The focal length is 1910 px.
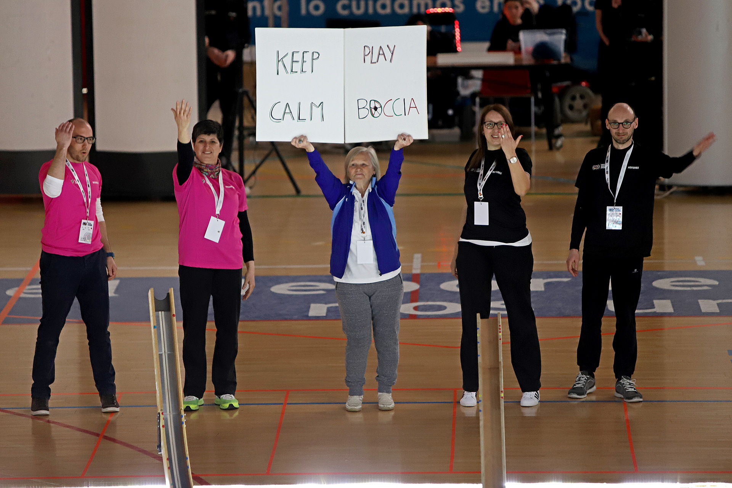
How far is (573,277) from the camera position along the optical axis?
17.7m

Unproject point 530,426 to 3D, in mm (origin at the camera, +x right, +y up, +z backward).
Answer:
(887, -979, -10273)

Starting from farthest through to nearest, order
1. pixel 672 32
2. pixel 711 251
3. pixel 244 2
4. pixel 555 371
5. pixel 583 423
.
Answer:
pixel 244 2 > pixel 672 32 > pixel 711 251 > pixel 555 371 > pixel 583 423

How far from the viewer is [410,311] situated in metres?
15.6

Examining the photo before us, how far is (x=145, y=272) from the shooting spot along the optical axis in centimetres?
1850

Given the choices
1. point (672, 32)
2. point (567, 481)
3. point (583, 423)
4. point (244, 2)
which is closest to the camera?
point (567, 481)

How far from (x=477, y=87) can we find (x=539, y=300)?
25764 mm

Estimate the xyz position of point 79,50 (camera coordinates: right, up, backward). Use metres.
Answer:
(-4.09, 2.76, -27.33)

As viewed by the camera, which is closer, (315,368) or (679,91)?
(315,368)

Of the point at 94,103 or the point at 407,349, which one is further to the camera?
the point at 94,103

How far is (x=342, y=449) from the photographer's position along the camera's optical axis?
9711 mm

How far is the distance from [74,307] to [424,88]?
701cm

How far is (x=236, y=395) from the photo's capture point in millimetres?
11594

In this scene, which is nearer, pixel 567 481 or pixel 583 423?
pixel 567 481

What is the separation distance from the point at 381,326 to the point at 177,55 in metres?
16.2

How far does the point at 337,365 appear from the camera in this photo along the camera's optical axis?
42.2ft

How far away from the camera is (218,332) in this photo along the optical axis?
11016 mm

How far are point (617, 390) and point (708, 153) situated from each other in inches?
577

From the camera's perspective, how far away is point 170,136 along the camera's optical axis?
88.5ft

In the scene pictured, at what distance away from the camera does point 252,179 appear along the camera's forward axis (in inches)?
1226

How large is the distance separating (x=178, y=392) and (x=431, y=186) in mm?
22927

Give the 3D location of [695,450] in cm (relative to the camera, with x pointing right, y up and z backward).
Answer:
(162, -102, -941)

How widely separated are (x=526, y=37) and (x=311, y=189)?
642 cm
